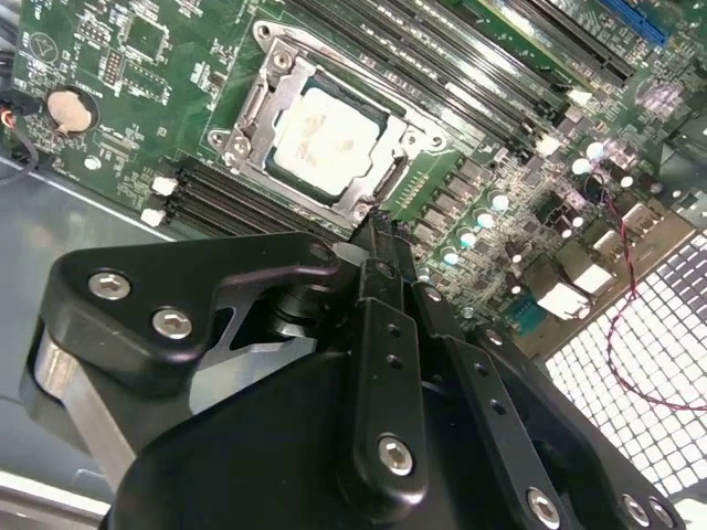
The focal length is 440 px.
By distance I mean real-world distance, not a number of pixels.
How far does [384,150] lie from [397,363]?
14.8cm

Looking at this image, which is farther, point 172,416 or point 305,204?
point 305,204

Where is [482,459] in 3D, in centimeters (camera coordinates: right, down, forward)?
(2.1, 3.2, 7.2)

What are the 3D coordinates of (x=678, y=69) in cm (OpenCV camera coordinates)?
(14.6, -8.7, 19.4)

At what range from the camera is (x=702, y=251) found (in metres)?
0.193

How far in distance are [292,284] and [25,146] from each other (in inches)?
7.42

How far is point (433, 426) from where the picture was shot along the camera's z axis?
0.081 meters

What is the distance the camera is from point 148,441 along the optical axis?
62 millimetres

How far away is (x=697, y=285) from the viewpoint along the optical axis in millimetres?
188

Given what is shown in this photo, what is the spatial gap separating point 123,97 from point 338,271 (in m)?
0.164

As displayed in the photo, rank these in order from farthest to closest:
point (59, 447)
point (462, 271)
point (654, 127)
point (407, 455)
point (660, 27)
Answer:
point (462, 271)
point (654, 127)
point (660, 27)
point (59, 447)
point (407, 455)

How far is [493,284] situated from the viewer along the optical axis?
26.2cm

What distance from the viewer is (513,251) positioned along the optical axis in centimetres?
24.0

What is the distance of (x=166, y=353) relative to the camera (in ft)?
0.212

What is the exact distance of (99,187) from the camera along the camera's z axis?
0.774 feet

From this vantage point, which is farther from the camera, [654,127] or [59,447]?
[654,127]

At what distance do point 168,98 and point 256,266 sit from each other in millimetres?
156

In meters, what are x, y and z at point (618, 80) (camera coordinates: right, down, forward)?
(0.116, -0.080, 0.188)

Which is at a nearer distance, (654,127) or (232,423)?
(232,423)

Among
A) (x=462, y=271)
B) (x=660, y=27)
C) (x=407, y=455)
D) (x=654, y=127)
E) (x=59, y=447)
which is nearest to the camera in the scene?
(x=407, y=455)

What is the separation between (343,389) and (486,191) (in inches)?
6.98

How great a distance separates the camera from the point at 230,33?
0.631ft

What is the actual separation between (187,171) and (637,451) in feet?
0.780
